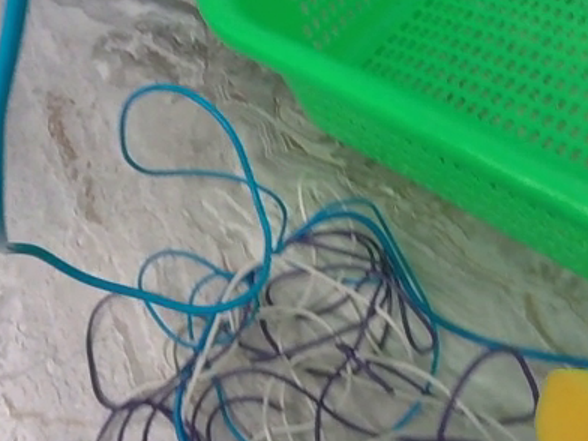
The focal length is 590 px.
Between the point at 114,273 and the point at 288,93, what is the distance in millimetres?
139

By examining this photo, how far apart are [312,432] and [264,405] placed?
0.072 ft

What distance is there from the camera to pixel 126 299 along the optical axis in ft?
0.92

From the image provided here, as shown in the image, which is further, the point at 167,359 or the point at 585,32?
the point at 585,32

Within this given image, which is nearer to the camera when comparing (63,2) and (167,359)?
(167,359)

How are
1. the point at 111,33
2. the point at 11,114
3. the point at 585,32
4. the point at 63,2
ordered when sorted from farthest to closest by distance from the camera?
the point at 63,2 → the point at 111,33 → the point at 11,114 → the point at 585,32

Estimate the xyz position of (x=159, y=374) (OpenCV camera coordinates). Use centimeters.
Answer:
(-5.9, 6.7, 25.8)

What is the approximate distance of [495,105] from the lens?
297mm

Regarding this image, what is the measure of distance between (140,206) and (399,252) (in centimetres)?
13.8

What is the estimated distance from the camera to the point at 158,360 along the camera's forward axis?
0.858 feet

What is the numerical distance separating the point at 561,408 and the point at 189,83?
30.4 centimetres

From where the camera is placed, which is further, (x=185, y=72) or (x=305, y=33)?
(x=185, y=72)

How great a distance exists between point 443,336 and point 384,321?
0.079 feet

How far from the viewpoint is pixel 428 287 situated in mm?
258

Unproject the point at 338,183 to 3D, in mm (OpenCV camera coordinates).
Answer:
(22, -19, 295)

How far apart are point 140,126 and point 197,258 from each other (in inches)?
4.06

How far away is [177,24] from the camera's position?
0.39 meters

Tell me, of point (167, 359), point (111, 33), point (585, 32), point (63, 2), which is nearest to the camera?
point (167, 359)

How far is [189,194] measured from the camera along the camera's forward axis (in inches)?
12.15

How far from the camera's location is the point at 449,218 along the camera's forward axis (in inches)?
10.78

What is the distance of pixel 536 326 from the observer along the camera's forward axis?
24.1 cm

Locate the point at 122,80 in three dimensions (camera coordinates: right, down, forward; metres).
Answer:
(-0.112, -0.091, 0.369)

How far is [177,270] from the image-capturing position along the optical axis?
11.21 inches
